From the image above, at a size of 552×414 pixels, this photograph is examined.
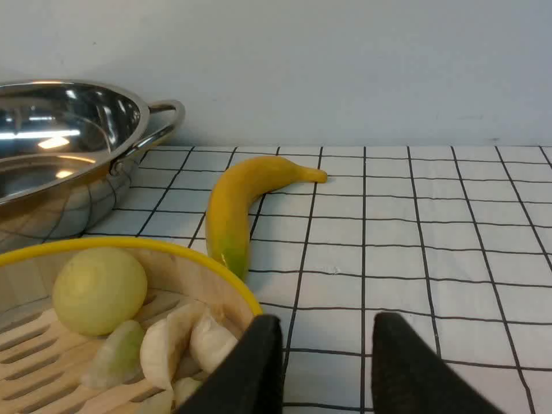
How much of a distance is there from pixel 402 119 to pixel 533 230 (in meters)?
0.190

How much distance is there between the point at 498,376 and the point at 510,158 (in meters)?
0.294

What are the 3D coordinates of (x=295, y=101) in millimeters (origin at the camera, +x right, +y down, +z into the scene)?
(21, -112, 555)

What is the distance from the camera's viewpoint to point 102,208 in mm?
442

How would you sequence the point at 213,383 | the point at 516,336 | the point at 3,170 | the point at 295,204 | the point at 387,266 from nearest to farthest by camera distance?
the point at 213,383 < the point at 516,336 < the point at 387,266 < the point at 295,204 < the point at 3,170

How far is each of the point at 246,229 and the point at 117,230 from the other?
0.120 metres

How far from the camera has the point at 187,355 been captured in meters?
0.294

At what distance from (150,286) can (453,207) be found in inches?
10.52

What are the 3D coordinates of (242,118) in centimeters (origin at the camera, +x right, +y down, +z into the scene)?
(-3.6, -9.7, 57.5)

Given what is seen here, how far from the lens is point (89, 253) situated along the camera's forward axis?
1.090 ft

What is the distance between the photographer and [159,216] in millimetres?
473

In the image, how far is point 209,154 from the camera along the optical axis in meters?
0.572

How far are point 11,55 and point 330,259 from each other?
0.403 m

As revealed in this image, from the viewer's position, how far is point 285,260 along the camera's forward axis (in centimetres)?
40.8

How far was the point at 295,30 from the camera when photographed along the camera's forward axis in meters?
0.511

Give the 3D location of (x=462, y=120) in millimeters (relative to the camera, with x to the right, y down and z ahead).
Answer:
(196, -92, 542)

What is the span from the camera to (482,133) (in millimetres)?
548

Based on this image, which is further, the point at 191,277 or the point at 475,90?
the point at 475,90

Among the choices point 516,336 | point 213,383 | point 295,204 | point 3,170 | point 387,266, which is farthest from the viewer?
point 3,170

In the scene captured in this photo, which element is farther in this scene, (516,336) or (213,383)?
(516,336)

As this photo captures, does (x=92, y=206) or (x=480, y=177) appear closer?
(x=92, y=206)

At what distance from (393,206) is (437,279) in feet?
0.341

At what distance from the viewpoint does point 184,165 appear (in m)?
0.551
